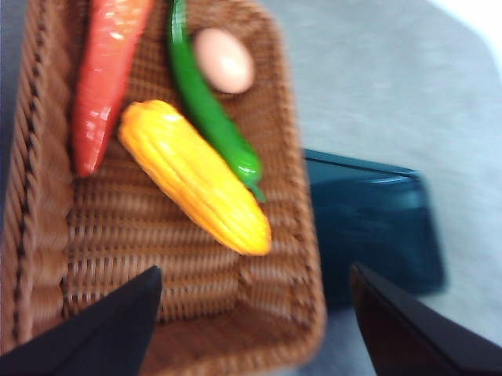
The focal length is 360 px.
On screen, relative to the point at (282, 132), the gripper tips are lower.
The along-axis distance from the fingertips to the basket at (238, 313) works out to 12.1 centimetres.
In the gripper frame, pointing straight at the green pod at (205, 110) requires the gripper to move up.
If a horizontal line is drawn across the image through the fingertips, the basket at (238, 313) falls below it.
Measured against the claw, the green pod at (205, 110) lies left.
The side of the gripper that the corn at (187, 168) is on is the left.
